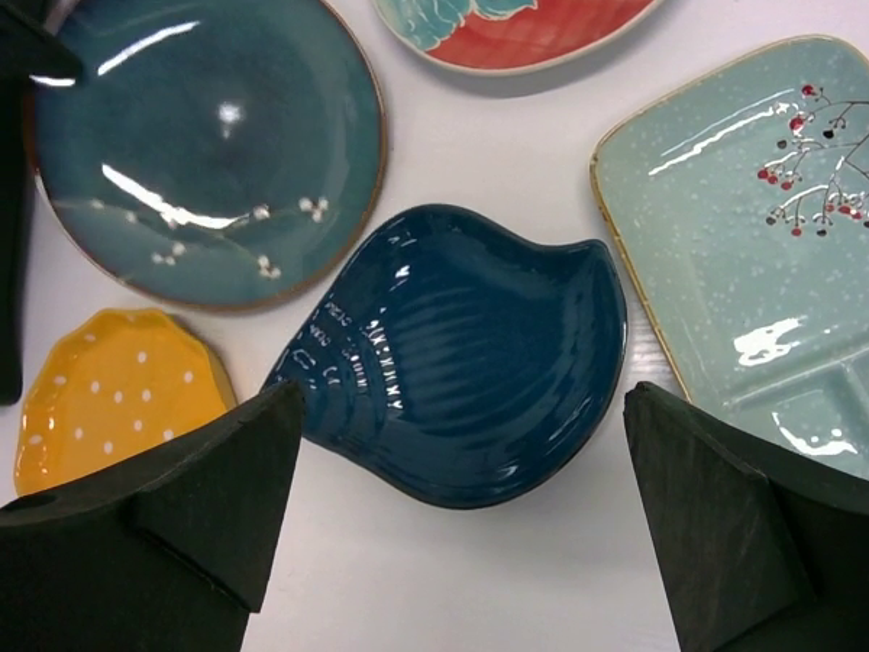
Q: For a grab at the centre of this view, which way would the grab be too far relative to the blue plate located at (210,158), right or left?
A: right
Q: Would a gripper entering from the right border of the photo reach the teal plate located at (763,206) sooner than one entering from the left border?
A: yes
